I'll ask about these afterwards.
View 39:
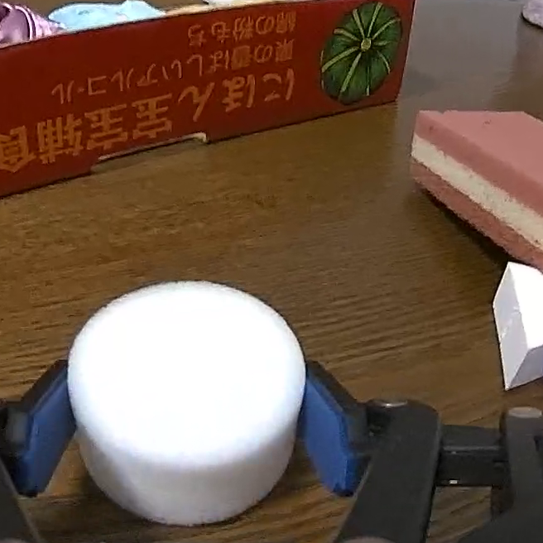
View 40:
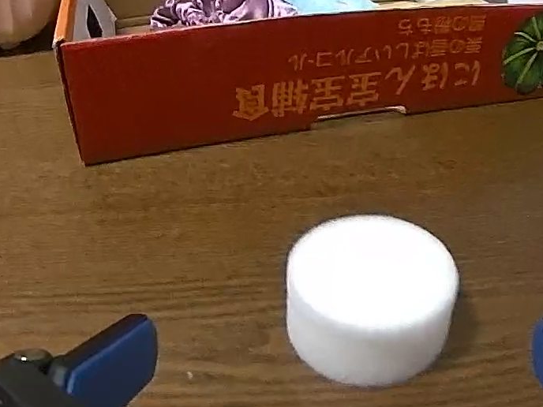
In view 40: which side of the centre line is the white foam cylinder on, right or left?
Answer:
right
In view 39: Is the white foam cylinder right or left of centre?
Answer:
left
